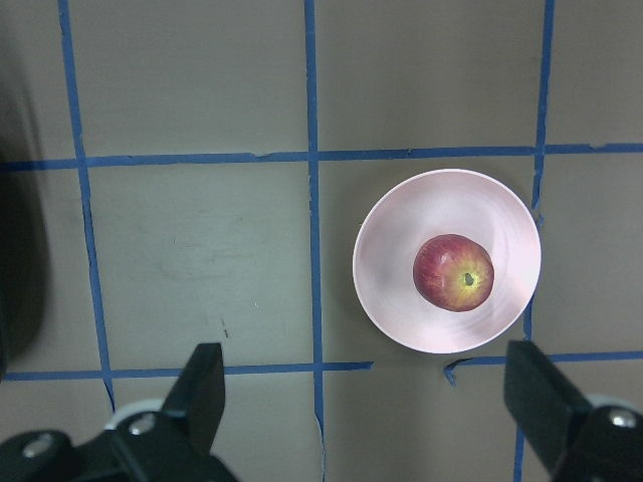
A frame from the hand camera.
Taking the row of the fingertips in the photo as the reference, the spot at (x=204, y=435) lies below it.
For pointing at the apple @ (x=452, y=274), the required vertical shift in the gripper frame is down.
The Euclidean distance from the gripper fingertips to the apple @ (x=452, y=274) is 297 millimetres.
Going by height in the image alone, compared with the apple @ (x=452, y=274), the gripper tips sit lower.
